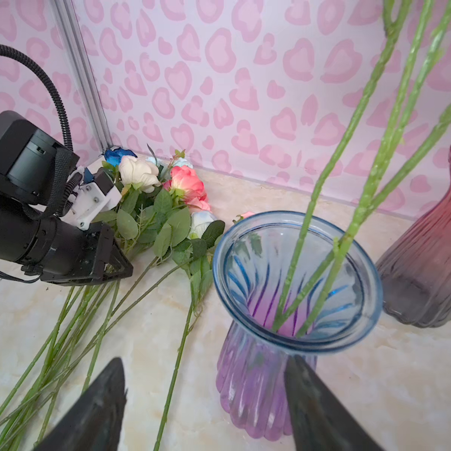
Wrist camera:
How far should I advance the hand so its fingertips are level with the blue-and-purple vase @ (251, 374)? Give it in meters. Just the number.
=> 0.067
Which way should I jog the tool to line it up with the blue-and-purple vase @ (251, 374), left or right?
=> right
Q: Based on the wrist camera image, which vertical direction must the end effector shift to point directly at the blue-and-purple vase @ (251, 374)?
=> down
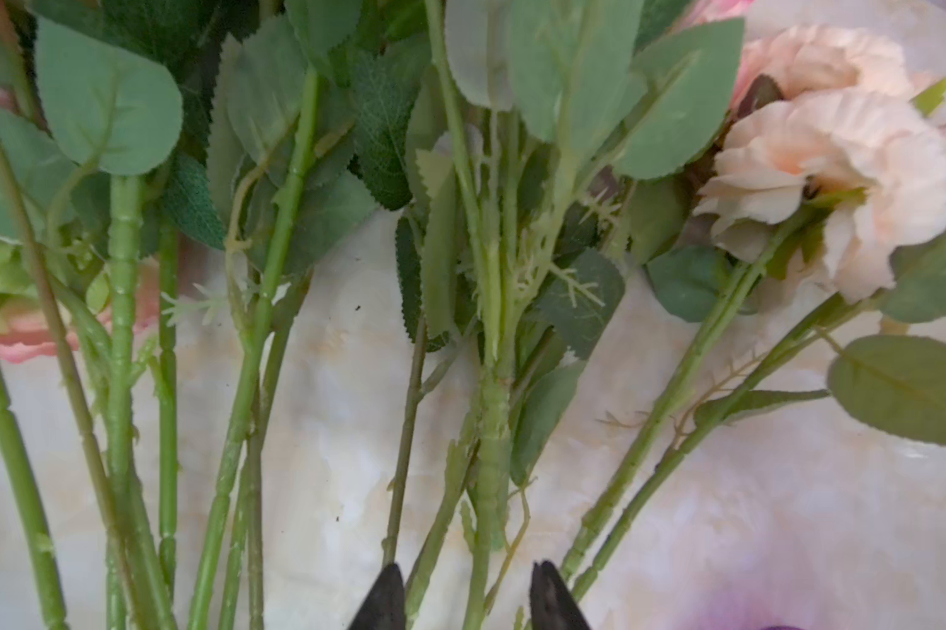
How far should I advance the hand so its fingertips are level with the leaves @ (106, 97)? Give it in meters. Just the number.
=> 0.068
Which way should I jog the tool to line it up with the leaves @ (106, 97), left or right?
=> left
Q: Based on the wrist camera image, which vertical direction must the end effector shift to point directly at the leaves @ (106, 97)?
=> up
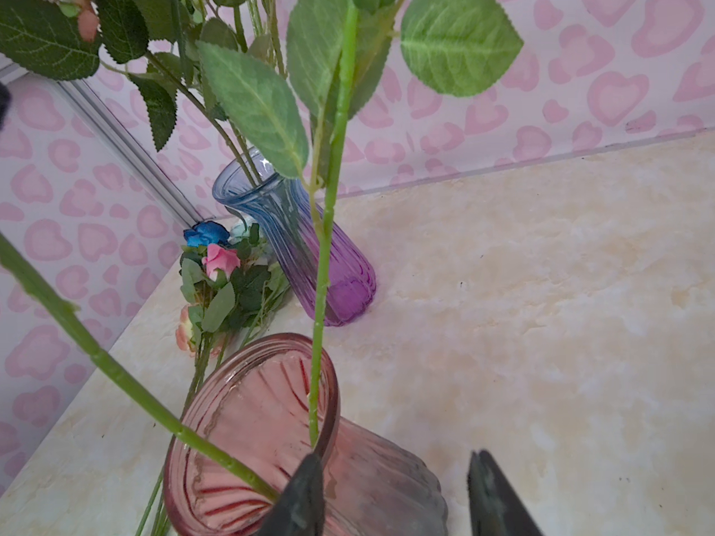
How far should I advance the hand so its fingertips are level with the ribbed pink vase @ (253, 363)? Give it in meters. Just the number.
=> 0.117
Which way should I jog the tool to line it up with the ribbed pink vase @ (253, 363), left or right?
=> left
